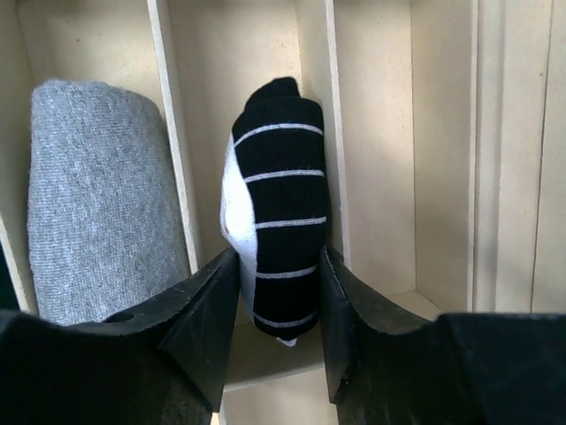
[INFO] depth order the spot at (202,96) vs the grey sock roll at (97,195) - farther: spot at (202,96)
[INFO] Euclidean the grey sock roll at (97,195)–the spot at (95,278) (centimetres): 2.7
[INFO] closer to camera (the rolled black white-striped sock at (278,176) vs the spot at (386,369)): spot at (386,369)
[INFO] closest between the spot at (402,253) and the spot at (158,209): spot at (158,209)
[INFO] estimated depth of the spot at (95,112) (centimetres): 10.6
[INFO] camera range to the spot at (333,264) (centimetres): 11.7
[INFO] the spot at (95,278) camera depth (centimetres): 11.1
